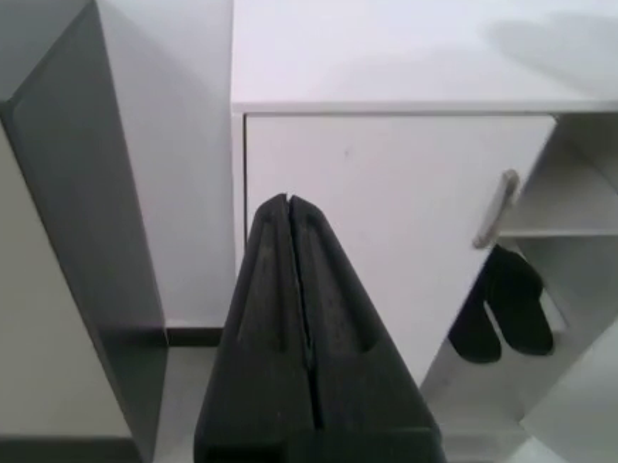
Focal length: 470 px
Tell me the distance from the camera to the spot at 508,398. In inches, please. 36.4
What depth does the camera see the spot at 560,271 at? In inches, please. 31.3
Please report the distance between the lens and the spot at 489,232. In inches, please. 20.0
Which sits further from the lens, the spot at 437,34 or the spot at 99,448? spot at 99,448
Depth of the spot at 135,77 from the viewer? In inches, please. 25.6
